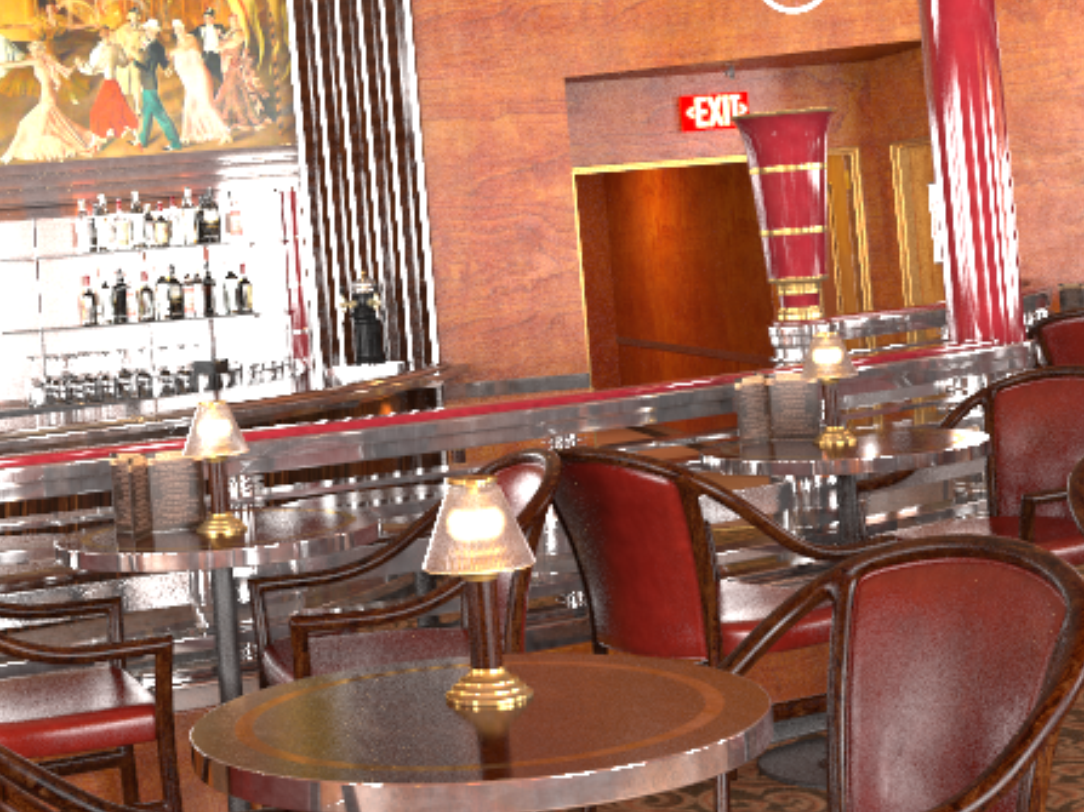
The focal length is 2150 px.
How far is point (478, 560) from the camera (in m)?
2.398
